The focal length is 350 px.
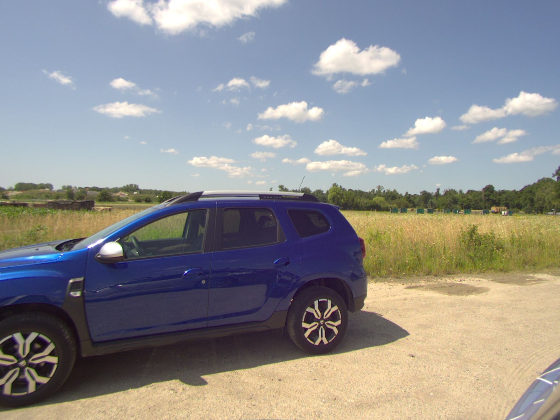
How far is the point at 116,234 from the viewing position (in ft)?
9.85

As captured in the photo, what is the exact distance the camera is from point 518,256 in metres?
10.1

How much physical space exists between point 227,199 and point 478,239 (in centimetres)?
973

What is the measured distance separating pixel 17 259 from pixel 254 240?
9.23 feet

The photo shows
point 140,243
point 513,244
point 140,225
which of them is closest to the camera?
point 140,225

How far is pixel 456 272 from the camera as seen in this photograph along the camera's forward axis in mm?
8751

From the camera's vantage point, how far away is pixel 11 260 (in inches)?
108

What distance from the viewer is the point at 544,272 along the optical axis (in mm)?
9109

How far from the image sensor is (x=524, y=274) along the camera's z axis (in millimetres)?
8736

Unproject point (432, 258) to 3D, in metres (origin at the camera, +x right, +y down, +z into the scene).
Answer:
(3.72, 1.14, 8.66)

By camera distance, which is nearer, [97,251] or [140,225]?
[97,251]

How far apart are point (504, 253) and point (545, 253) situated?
163cm

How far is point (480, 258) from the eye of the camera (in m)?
9.57

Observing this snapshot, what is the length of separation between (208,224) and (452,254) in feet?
26.7

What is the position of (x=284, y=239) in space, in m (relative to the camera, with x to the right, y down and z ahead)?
(0.04, 0.30, 3.63)

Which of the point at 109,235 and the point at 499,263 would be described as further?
the point at 499,263

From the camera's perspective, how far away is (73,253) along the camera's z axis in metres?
2.87

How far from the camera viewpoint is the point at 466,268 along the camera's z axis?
8.93 meters

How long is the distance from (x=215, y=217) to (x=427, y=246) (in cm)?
812

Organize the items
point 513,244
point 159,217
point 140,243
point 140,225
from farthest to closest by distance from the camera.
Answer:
point 513,244 → point 140,243 → point 159,217 → point 140,225

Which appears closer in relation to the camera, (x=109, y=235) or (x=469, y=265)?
(x=109, y=235)

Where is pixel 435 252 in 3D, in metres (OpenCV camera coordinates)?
(4.20, 1.11, 9.61)

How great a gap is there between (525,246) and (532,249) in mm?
447
